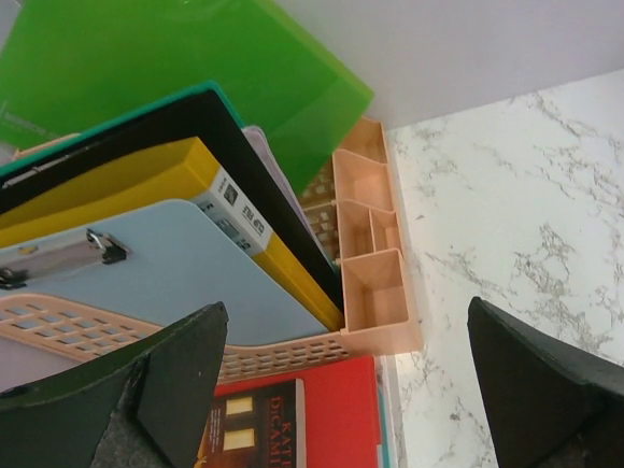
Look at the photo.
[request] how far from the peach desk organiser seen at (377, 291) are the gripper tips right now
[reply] 367 millimetres
